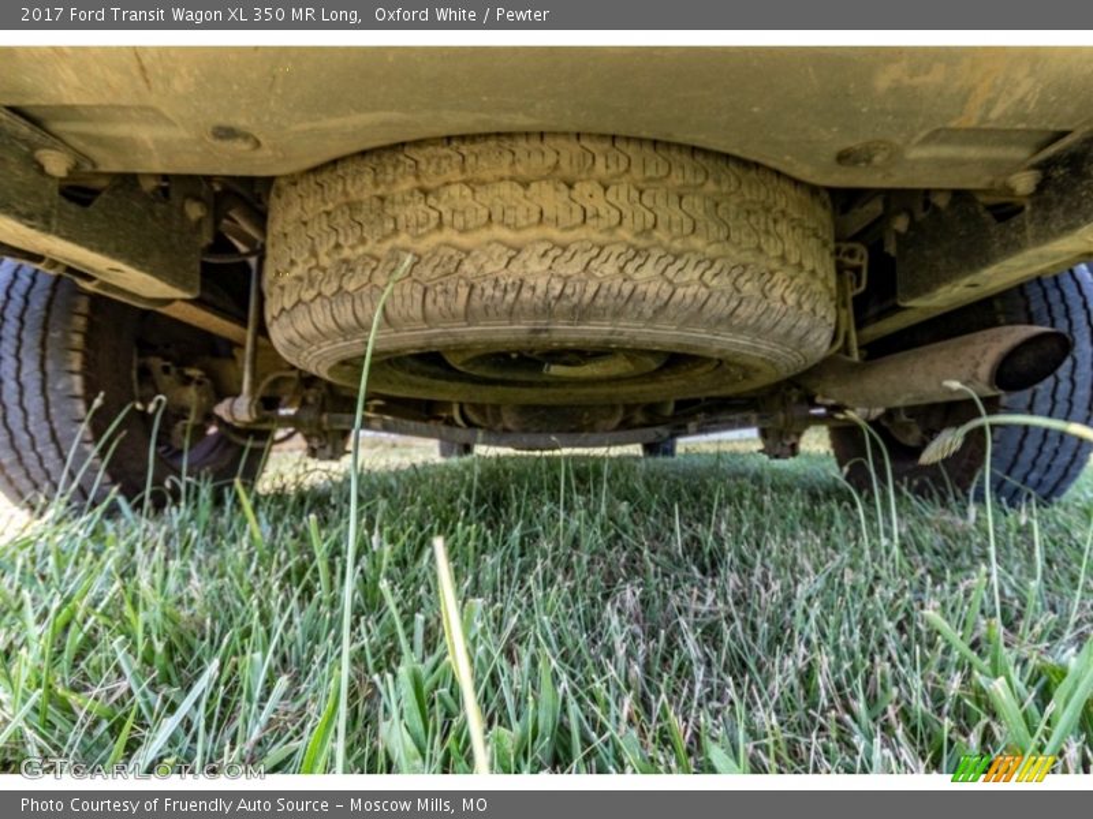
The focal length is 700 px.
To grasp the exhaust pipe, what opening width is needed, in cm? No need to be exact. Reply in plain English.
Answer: The real-world width of the exhaust pipe is close to 8 cm.
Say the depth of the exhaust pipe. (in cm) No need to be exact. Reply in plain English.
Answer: The distance between the camera and the exhaust pipe comes out to 98 cm.
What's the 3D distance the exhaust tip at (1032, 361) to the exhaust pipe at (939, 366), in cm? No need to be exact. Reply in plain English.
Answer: The estimated distance from the exhaust pipe at (939, 366) to the exhaust tip at (1032, 361) is 11 cm.
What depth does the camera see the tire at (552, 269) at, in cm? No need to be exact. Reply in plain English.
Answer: The depth at the tire at (552, 269) is 78 cm.
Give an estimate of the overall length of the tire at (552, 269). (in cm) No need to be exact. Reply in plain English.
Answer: At its longest, the tire at (552, 269) measures roughly 66 cm.
